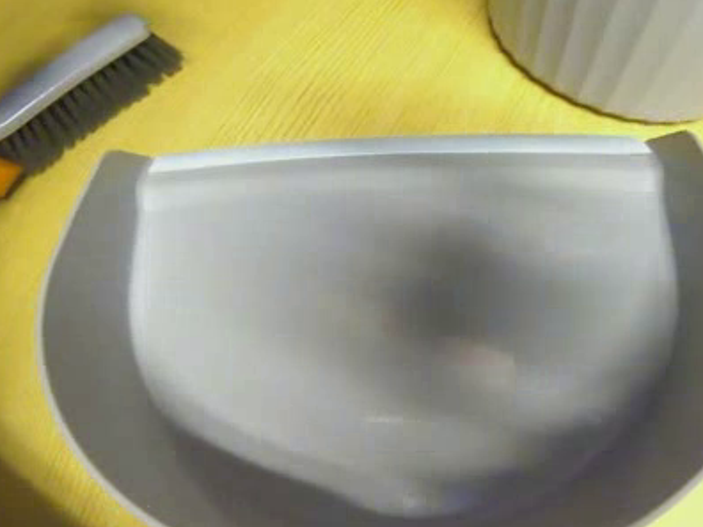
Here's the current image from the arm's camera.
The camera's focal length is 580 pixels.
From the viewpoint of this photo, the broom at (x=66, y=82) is 29.6 cm away.
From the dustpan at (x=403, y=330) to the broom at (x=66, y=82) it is 27.1 cm.
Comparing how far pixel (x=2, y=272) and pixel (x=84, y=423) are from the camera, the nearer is pixel (x=84, y=423).
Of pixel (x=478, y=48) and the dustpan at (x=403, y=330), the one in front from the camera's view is the dustpan at (x=403, y=330).
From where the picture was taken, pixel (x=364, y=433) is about 16.0 cm away.
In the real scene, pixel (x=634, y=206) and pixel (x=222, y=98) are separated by 26.1 cm, point to point.
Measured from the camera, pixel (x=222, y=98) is 33.8 cm away.
